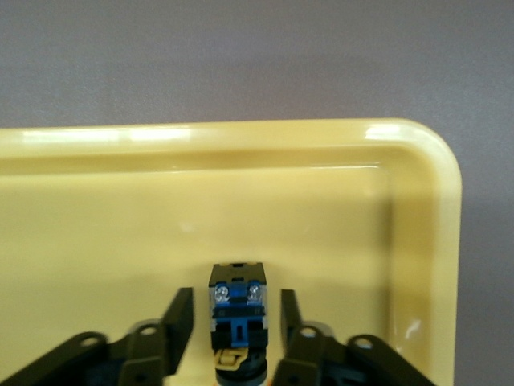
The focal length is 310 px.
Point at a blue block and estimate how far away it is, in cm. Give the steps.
Pixel: (236, 318)
Endpoints: (211, 325), (266, 323)
Apparent size = sqrt((266 - 211)**2 + (325 - 323)**2) = 55 px
Actual size ~ 2.8 cm
Distance from the camera = focal length * actual size / apparent size = 310 * 2.8 / 55 = 15.8 cm
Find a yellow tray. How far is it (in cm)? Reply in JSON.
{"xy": [96, 241], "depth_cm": 18.6}
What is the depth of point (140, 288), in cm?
19.0
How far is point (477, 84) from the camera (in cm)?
18.1
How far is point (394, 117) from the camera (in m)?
0.18
